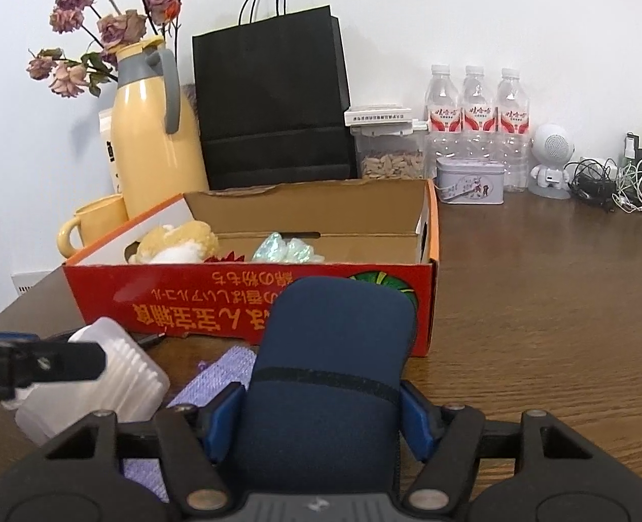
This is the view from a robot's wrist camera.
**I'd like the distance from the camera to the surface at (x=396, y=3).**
0.557 meters

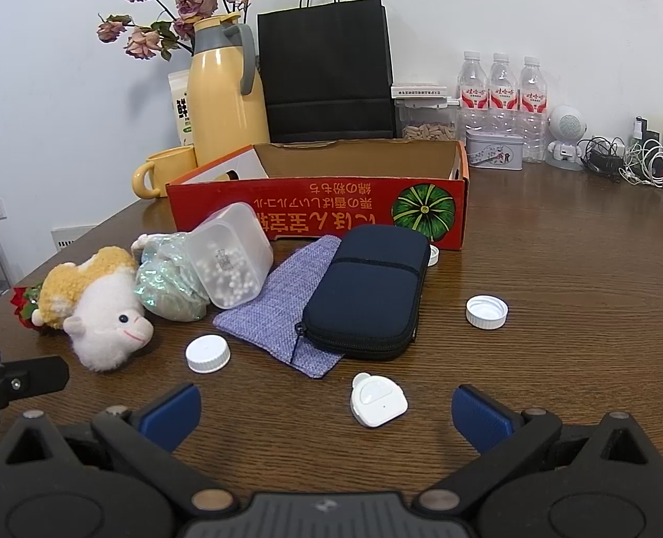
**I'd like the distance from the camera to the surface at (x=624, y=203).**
0.479 meters

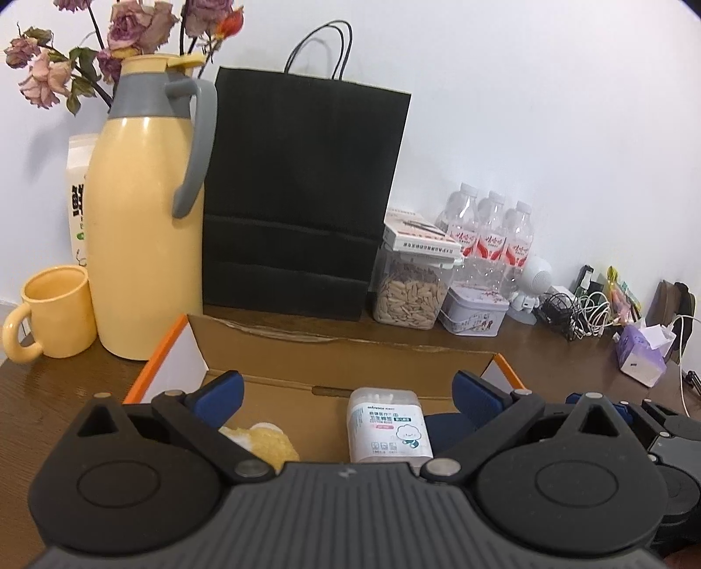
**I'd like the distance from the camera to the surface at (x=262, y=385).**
0.318 meters

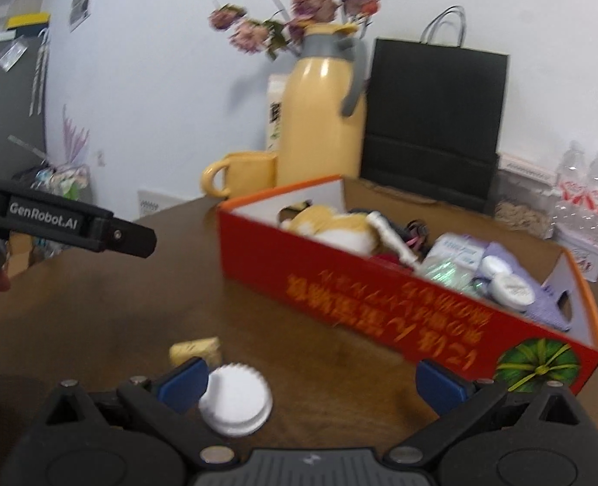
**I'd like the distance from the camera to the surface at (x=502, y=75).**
0.394 meters

